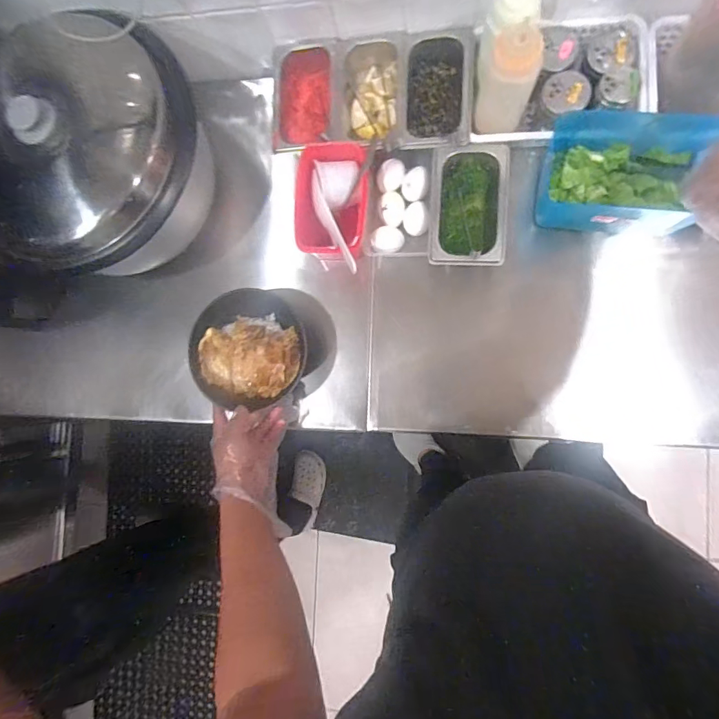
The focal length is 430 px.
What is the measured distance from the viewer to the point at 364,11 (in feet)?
2.029

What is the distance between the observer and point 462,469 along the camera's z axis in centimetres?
133.5

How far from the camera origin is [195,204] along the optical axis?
76.5 cm

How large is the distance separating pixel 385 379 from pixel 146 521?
0.680m

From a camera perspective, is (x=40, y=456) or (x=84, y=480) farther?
(x=84, y=480)

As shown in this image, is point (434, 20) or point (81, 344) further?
point (81, 344)

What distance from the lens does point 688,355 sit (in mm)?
1377

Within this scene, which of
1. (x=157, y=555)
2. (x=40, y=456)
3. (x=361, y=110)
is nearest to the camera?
(x=361, y=110)

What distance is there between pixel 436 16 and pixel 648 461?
149.8cm

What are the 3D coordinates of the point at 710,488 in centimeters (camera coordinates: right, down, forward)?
(108.6, 40.0, 133.5)

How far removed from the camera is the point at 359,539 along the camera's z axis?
1.514 meters

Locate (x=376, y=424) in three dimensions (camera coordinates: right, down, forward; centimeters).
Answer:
(2.7, 10.4, 69.1)

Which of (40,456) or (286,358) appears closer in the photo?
(286,358)

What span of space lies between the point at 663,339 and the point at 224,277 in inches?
56.17

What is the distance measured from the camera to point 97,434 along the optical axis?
164.3 centimetres

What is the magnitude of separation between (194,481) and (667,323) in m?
1.523

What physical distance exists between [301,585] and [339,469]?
40.5cm

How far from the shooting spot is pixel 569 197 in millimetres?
607

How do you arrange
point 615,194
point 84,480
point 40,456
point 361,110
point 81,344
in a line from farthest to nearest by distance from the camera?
1. point 84,480
2. point 40,456
3. point 81,344
4. point 361,110
5. point 615,194

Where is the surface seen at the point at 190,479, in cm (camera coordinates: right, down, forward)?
(-39.9, 28.5, 102.1)

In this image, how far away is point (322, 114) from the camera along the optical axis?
0.669m

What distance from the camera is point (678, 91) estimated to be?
60.9cm

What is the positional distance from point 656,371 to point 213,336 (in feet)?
4.904
